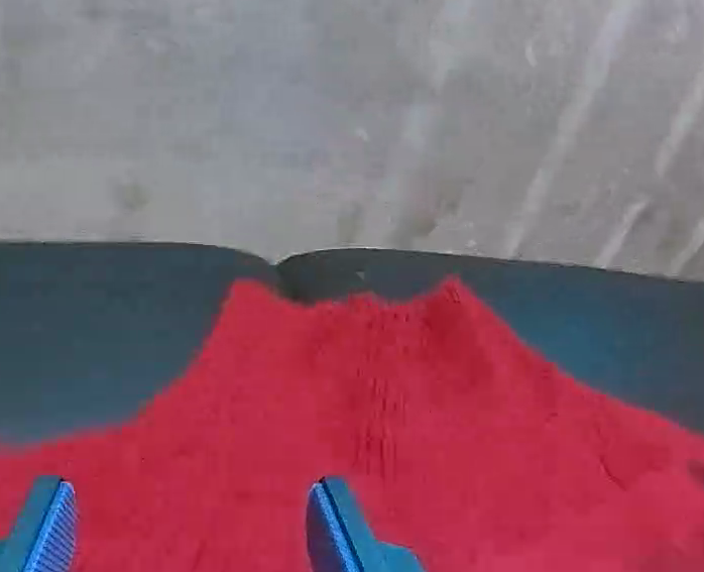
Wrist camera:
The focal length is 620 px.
What is the distance between the camera and the spot at (499, 251)?
A: 356 mm B: 175 mm C: 725 mm D: 1474 mm
Answer: C
depth of the spot at (533, 54)
A: 355 mm B: 230 mm C: 847 mm D: 549 mm
Answer: D
The spot at (146, 308) — depth?
A: 188 mm B: 270 mm
Answer: B
Depth estimate for the spot at (90, 306), please.
A: 747 mm B: 440 mm C: 259 mm
Answer: C
